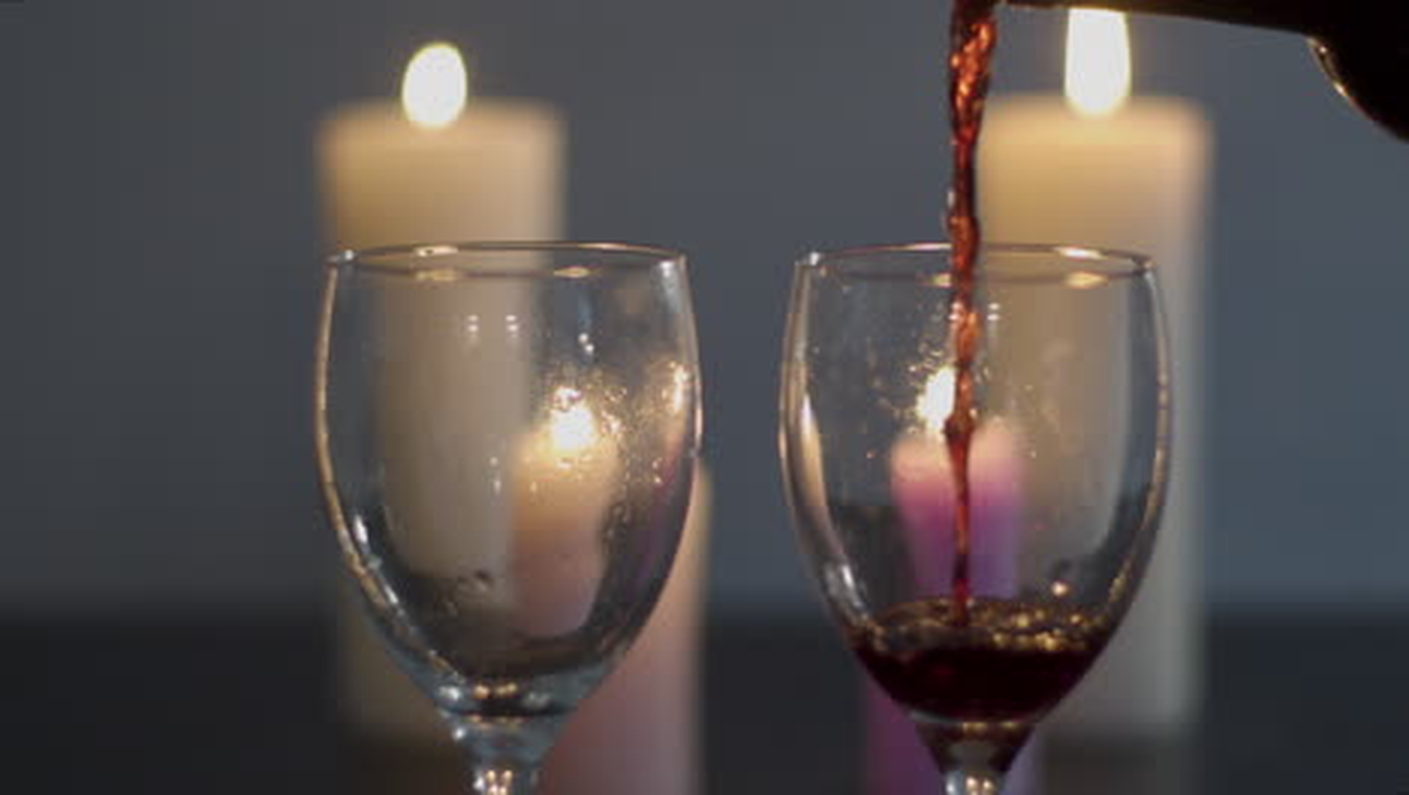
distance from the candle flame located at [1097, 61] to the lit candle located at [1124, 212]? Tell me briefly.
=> Roughly 4.9 cm.
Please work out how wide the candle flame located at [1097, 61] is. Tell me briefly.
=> Probably around 1.6 cm.
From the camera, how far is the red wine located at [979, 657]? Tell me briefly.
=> It's about 81.2 cm away.
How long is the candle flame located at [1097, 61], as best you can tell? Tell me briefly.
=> Probably 2.7 cm.
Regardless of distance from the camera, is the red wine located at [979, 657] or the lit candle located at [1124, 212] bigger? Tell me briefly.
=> It'd be the lit candle.
